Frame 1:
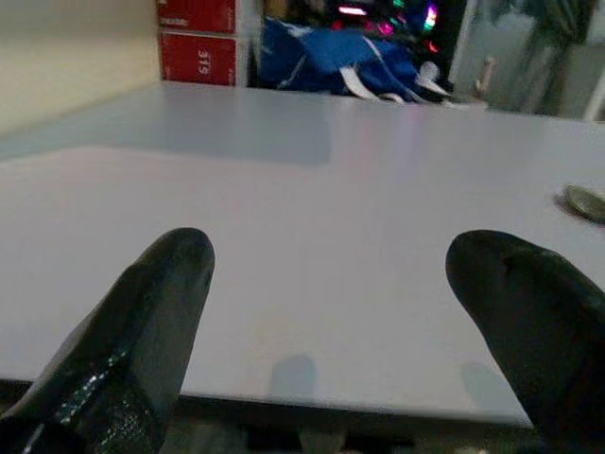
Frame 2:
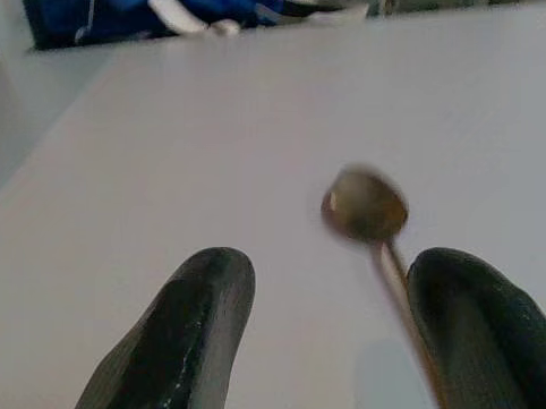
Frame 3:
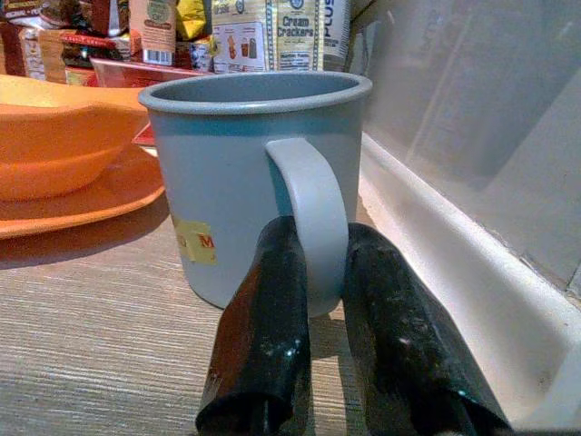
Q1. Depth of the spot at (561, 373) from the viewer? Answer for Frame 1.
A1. It's about 68 mm away.

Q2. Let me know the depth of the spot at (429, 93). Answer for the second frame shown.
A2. It's roughly 367 mm from the lens.

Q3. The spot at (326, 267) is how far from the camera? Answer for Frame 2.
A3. About 199 mm from the camera.

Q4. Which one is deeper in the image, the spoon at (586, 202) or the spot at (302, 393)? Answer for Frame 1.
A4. It would be the spoon at (586, 202).

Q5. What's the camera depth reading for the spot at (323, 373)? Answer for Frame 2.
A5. Approximately 152 mm.

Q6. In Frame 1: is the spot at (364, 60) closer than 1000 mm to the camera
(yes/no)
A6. yes

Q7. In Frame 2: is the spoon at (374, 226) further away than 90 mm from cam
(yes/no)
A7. yes

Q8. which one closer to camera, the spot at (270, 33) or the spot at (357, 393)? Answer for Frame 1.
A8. The spot at (357, 393), I think.

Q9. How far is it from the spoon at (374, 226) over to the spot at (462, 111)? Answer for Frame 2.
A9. That's roughly 164 mm.

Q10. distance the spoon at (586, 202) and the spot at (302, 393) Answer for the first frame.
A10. 323 mm or so.

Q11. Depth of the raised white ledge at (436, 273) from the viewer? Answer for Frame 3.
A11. That's 169 mm.

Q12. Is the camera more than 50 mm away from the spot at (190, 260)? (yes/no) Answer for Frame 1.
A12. yes

